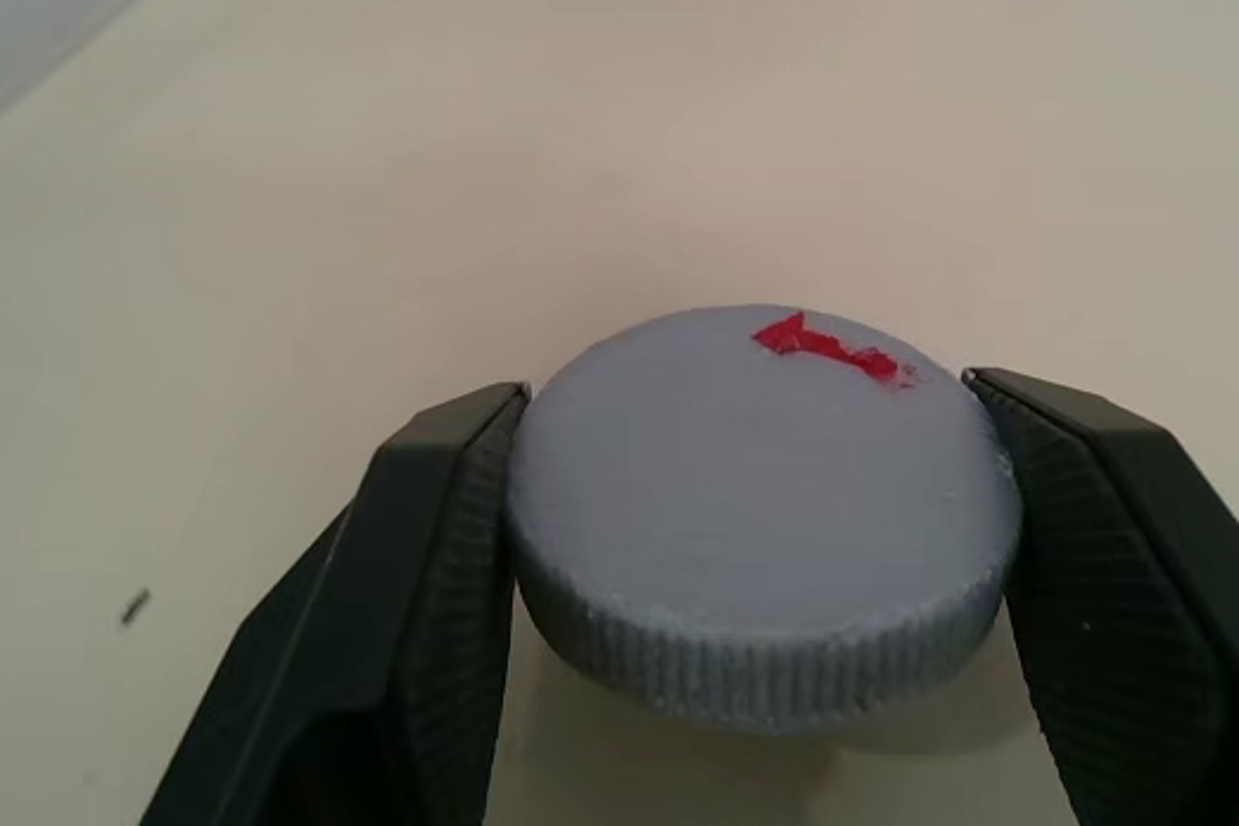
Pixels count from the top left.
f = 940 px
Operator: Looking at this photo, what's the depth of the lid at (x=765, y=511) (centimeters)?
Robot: ~8.0 cm
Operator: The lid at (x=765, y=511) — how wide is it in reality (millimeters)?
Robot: ~45 mm
